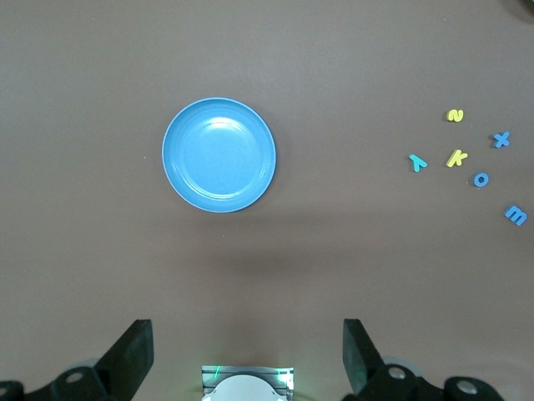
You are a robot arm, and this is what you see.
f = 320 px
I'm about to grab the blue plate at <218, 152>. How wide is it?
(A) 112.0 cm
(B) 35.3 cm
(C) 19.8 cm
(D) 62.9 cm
C
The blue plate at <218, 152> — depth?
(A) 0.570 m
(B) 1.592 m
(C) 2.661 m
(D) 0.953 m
A
